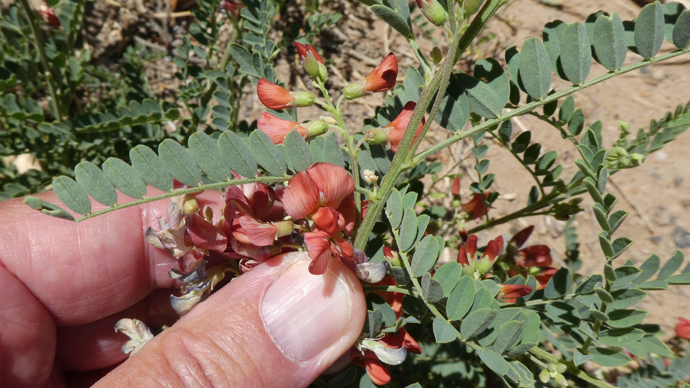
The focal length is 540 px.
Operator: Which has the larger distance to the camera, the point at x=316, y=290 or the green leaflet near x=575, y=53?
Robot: Probably the point at x=316, y=290.
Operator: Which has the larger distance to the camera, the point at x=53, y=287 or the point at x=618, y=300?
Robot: Probably the point at x=53, y=287.
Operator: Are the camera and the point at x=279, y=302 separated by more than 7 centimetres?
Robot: Yes
